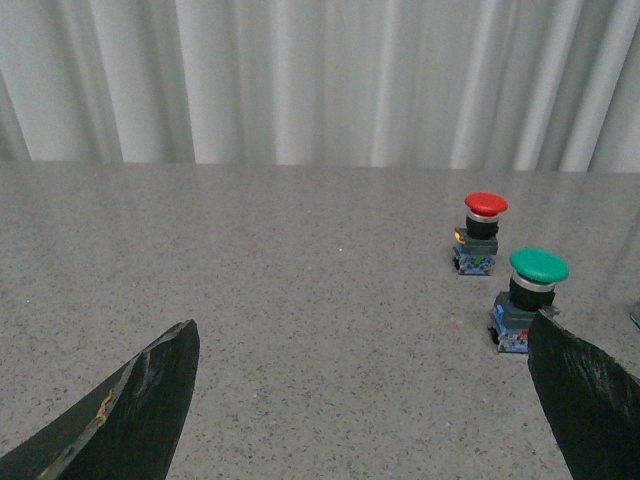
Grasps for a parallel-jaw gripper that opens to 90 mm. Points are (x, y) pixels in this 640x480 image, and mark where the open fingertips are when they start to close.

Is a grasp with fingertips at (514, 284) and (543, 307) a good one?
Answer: No

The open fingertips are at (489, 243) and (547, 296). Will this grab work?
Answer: No

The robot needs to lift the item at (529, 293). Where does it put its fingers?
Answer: [[486, 281], [574, 309]]

